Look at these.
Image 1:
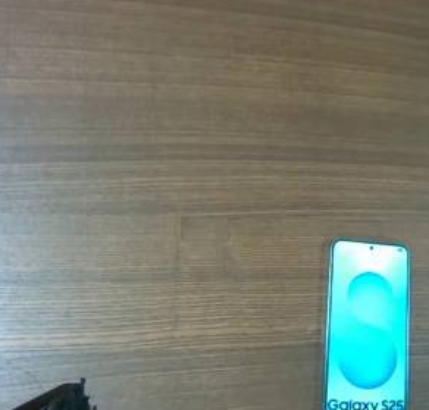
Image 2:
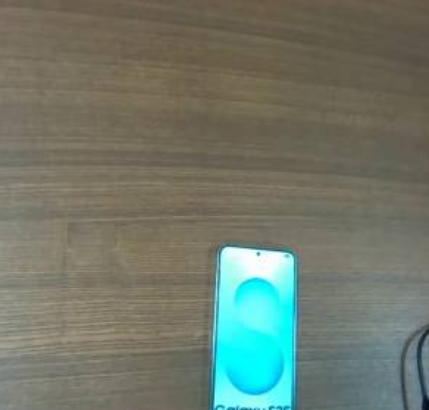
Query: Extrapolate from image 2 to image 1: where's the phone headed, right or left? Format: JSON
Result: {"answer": "right"}
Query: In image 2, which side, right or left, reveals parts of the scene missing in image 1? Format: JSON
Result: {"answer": "right"}
